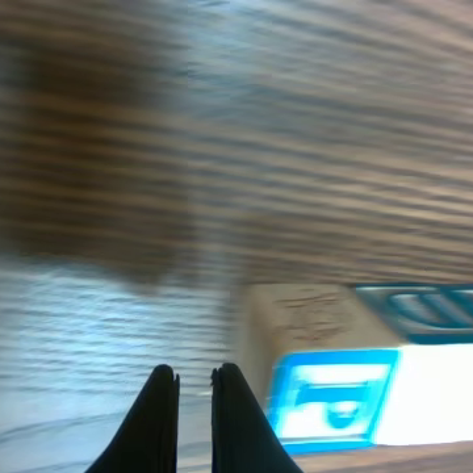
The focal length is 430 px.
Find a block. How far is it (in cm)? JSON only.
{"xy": [393, 363], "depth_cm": 9.5}
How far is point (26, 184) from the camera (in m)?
0.10
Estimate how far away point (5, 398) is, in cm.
11.8
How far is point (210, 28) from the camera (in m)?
0.09
